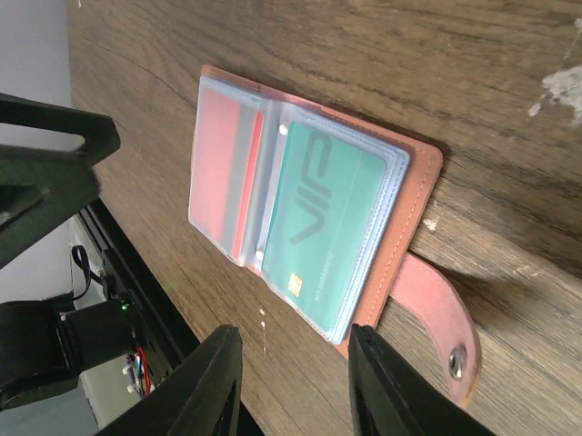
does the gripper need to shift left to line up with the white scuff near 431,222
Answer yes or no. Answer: no
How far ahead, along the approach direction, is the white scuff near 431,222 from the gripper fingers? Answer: approx. 4.6 cm
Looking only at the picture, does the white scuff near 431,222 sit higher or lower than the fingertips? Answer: higher
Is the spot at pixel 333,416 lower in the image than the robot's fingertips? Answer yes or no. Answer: yes
